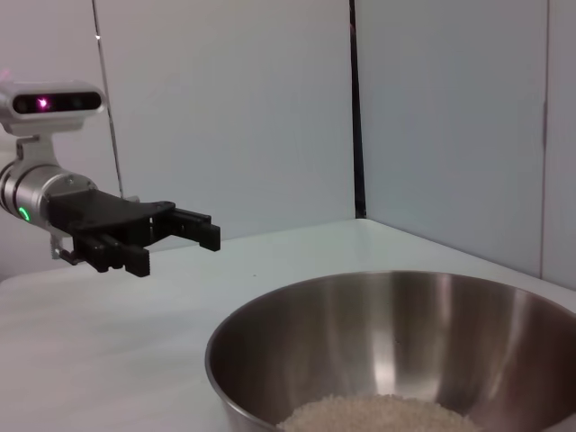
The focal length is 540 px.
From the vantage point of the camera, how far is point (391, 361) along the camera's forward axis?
1.379 ft

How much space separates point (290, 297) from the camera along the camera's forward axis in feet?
1.38

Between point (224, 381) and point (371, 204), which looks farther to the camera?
point (371, 204)

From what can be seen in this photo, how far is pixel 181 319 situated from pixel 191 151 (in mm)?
341

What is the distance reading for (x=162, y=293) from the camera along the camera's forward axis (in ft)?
2.27

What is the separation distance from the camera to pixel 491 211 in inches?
28.20

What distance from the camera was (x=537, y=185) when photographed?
0.64m

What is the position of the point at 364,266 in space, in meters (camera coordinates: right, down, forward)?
(0.096, 0.068, 0.750)

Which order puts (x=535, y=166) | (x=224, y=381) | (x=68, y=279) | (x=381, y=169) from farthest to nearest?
(x=381, y=169) → (x=68, y=279) → (x=535, y=166) → (x=224, y=381)

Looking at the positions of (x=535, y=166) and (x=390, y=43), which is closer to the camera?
(x=535, y=166)

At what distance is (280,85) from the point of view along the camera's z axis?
89.9cm

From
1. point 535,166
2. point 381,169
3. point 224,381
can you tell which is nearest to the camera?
point 224,381

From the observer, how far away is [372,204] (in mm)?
1001

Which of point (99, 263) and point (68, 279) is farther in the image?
point (68, 279)

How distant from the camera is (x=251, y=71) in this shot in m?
0.87

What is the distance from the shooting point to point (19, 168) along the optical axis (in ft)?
1.52

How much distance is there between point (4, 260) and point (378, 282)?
601mm

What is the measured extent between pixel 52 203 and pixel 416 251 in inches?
20.54

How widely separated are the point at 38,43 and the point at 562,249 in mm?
719

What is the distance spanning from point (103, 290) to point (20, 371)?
0.22m

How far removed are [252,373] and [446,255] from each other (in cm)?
47.8

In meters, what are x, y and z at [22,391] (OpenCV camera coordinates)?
(-0.233, 0.150, 0.471)

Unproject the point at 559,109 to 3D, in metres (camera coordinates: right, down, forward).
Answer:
(0.284, -0.116, 0.590)
